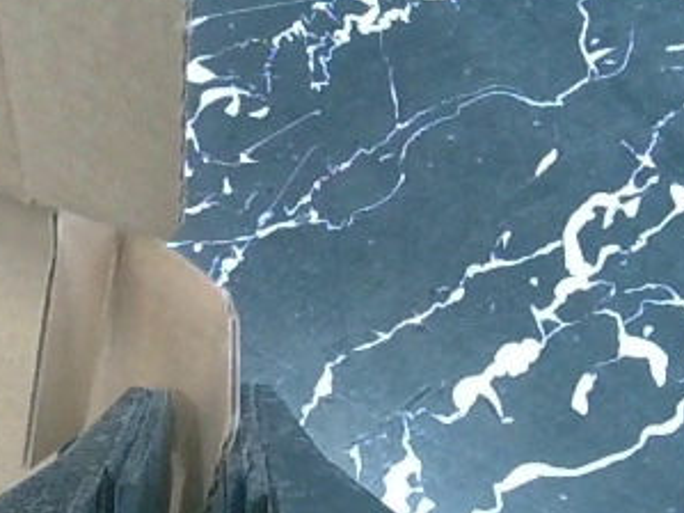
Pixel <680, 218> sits 27 centimetres from the camera.
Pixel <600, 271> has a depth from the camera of 26 centimetres.
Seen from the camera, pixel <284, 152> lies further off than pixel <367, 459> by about 4 centimetres.
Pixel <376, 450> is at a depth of 23 centimetres.
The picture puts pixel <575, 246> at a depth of 26 centimetres.
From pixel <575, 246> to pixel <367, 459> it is 8 centimetres.
